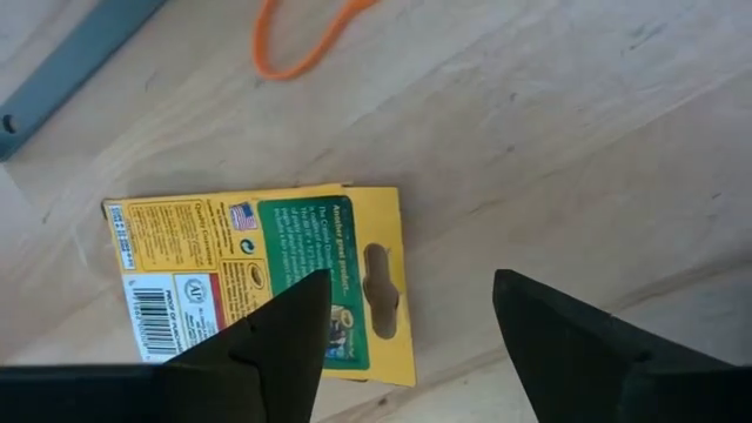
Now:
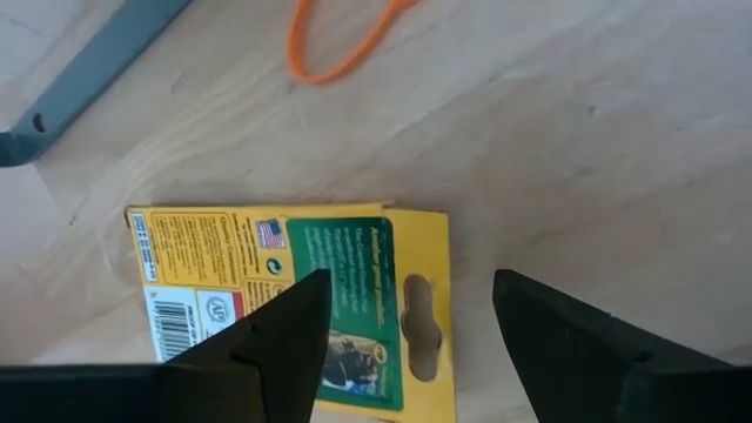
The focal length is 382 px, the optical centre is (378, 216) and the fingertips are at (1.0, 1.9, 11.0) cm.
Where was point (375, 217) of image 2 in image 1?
[336, 196]
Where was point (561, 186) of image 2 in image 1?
[493, 163]
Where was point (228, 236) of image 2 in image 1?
[203, 221]
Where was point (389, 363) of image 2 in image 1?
[355, 326]
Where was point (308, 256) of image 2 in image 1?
[278, 235]
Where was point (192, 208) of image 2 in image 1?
[168, 197]
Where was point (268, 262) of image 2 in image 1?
[242, 243]
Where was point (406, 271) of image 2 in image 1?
[365, 241]
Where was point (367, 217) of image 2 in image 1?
[329, 196]
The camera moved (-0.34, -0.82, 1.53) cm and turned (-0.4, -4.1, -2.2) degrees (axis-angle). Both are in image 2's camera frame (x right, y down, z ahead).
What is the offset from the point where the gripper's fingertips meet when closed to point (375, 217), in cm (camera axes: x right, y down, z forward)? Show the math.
In image 1: (336, 196)
Lens distortion: small
Without the rotation = (336, 196) rotated by (0.4, 4.1, 2.2) degrees = (364, 192)
Parallax in y = 192 - 217 = -25 px
Pixels from centre = 192 - 216 = -24 px
Depth = (focal length * move down - pixels from centre * move ahead) / parallax = (382 * (-0.82) - (-24) * 1.53) / (-25) = (-313.24 - (-36.72)) / (-25) = -276.52 / (-25) = 11.1 cm
Right of the camera = (x - centre x) * depth / focal length = (375 - 378) * 11.1 / 382 = -0.1 cm
Down from the camera = (y - centre y) * depth / focal length = (217 - 216) * 11.1 / 382 = 0.0 cm
From the fingertips = (right, down, depth) - fingertips = (-0.1, 0.0, 11.1) - (1.0, 1.9, 11.0) = (-1.1, -1.9, 0.1) cm
Would the fingertips close on that exact spot? maybe
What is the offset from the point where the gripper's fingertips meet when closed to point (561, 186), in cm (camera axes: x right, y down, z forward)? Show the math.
In image 1: (493, 163)
Lens distortion: small
Without the rotation = (493, 163) rotated by (0.4, 4.1, 2.2) degrees = (526, 164)
Parallax in x = 526 - 561 = -35 px
Pixels from centre = 526 - 378 = 148 px
Depth = (focal length * move right - pixels from centre * move ahead) / parallax = (382 * (-0.34) - 148 * 1.53) / (-35) = (-129.88 - 226.44) / (-35) = -356.32 / (-35) = 10.2 cm
Right of the camera = (x - centre x) * depth / focal length = (561 - 378) * 10.2 / 382 = 4.9 cm
Down from the camera = (y - centre y) * depth / focal length = (186 - 216) * 10.2 / 382 = -0.8 cm
From the fingertips = (right, down, depth) - fingertips = (4.9, -0.8, 10.2) - (1.0, 1.9, 11.0) = (3.9, -2.7, -0.8) cm
Would the fingertips close on that exact spot? no
